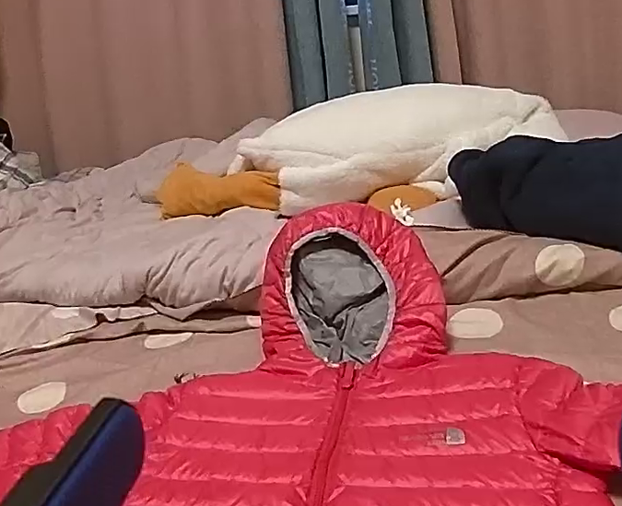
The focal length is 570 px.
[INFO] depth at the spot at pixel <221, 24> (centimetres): 147.2
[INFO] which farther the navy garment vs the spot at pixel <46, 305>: spot at pixel <46, 305>
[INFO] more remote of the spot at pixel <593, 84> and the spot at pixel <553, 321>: spot at pixel <593, 84>
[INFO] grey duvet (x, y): <91, 240>
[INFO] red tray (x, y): red tray not found
